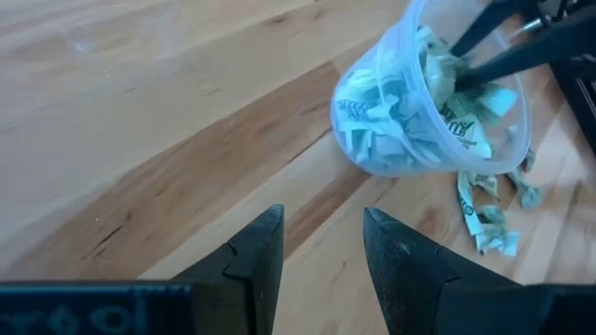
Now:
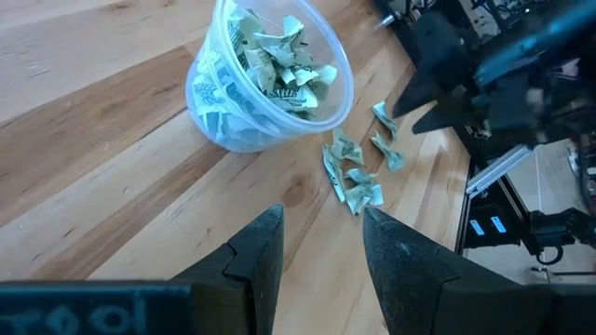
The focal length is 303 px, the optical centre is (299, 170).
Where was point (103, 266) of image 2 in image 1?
hidden
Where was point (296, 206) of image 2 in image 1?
hidden
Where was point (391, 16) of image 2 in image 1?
[538, 20]
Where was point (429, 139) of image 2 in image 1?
[568, 168]
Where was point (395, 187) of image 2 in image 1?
[526, 227]
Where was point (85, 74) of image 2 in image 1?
[247, 93]
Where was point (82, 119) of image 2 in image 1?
[242, 140]
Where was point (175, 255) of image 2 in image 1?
[314, 288]
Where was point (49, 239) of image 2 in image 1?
hidden
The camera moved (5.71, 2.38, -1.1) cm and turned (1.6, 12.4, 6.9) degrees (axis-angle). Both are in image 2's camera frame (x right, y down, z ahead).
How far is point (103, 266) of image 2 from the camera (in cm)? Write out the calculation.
In image 1: hidden, so can't triangulate
Depth by eye ≈ 16.5 cm
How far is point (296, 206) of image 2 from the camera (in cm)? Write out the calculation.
In image 1: hidden, so can't triangulate
Depth by eye ≈ 26.8 cm
